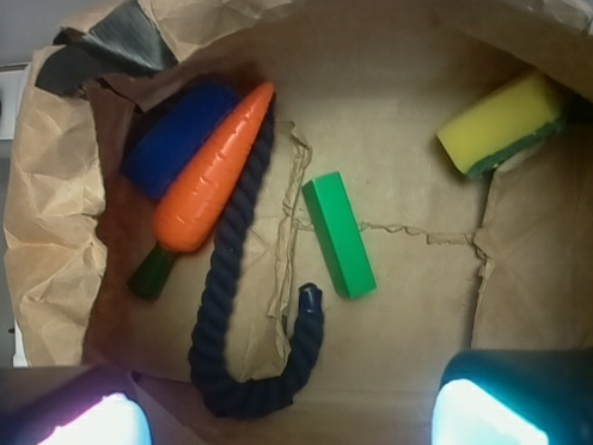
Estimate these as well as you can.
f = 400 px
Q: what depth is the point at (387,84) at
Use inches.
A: Looks like 8.5 in.
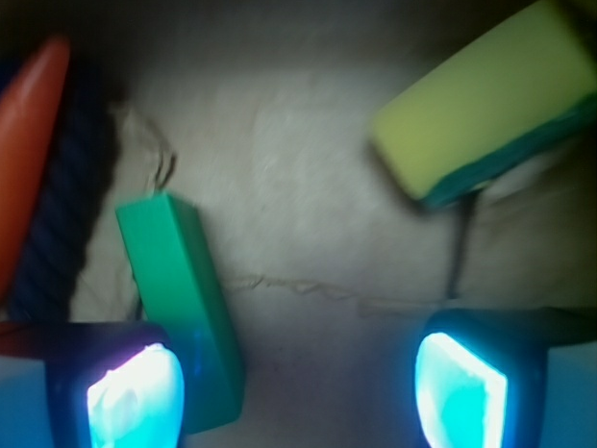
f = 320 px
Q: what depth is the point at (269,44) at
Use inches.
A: Looks like 3.9 in.
